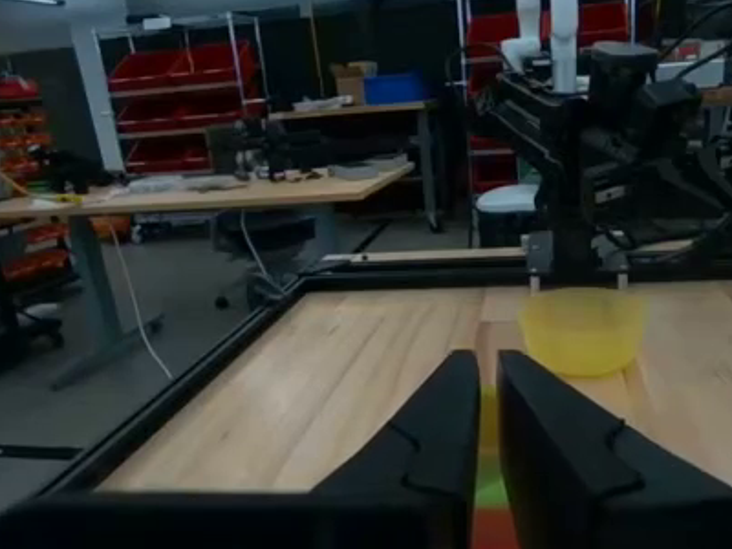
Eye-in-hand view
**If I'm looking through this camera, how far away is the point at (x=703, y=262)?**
The point at (x=703, y=262) is at a depth of 688 millimetres.

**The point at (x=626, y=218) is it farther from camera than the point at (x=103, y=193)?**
no

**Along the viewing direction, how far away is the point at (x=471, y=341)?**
By my estimate, the point at (x=471, y=341) is 600 millimetres from the camera.

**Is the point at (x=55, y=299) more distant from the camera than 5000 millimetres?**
no

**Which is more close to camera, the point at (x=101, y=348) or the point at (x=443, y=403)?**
Between the point at (x=101, y=348) and the point at (x=443, y=403), the one that comes first in depth is the point at (x=443, y=403).

